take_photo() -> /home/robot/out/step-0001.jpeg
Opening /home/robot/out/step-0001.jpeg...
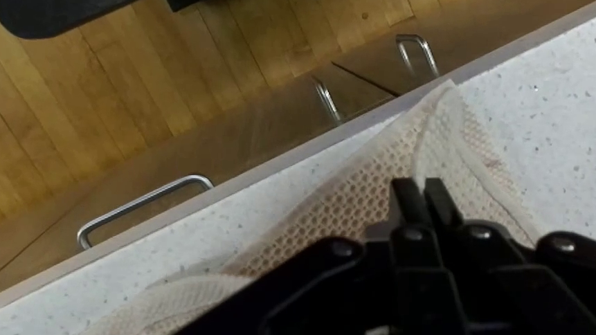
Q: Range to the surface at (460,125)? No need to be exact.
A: 239 mm, roughly.
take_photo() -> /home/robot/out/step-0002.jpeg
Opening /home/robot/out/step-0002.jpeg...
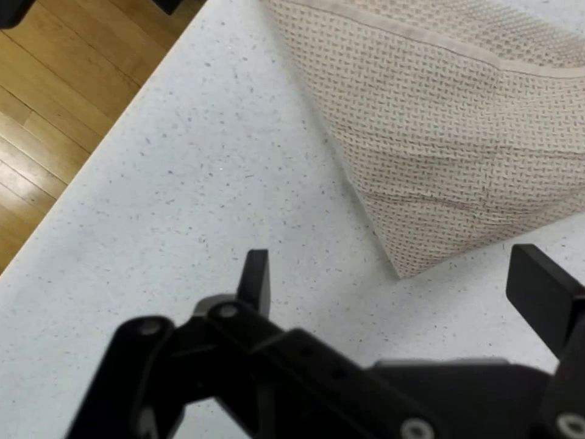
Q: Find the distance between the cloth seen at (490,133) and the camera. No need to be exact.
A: Estimated at 269 mm.
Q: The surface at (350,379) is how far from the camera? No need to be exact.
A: I'd estimate 82 mm.
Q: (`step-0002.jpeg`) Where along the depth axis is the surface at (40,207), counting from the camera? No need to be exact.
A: 1270 mm, roughly.
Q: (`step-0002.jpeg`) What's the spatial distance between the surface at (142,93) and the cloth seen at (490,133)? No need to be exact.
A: Around 223 mm.
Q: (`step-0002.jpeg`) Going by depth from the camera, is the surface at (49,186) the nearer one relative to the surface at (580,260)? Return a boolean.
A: False
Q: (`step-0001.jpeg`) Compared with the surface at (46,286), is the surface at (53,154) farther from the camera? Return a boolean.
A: True
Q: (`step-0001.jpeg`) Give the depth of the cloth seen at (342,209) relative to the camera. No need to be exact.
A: It's about 242 mm away.
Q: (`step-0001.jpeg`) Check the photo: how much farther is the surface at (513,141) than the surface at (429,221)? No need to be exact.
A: Looks like 117 mm.
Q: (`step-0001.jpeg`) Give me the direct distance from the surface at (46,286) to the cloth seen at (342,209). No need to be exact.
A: My estimate is 154 mm.
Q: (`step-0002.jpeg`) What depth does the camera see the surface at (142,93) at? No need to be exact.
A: It's 294 mm away.
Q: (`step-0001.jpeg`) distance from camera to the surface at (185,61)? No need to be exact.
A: 1071 mm, roughly.
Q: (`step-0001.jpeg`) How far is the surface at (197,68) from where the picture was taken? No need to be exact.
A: Depth: 1076 mm.
